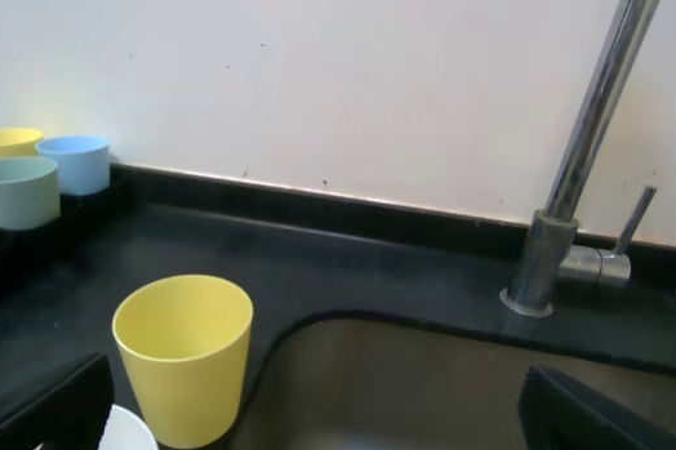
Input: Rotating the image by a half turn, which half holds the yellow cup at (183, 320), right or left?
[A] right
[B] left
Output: [A] right
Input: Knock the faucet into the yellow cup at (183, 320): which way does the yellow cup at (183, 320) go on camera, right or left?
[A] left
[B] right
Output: [A] left
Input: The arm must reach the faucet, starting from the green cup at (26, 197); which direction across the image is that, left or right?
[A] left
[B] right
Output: [B] right
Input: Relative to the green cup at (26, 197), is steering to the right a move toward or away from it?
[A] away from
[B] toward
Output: [A] away from
